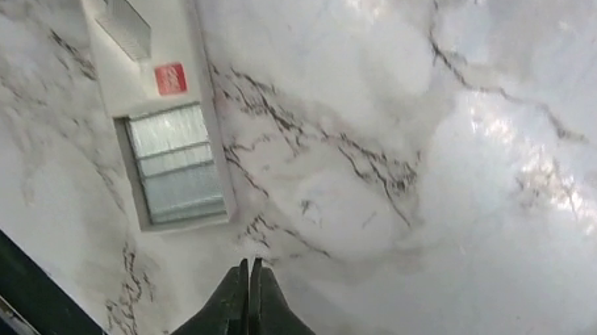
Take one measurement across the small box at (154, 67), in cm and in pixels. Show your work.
Physical size ≈ 3.2 cm
Endpoints: (98, 81), (203, 57)
Size in the image = √((203 - 98)² + (81 - 57)²) = 108 px
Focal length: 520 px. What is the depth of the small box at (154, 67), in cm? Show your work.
Distance from the camera = focal length × physical size / size in the image = 520 × 3.2 / 108 = 15.4 cm
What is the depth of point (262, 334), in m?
0.093
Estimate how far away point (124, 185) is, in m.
0.175
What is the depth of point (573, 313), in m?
0.162
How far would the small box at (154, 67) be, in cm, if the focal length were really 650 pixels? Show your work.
Distance from the camera = focal length × physical size / size in the image = 650 × 3.2 / 108 = 19.3 cm
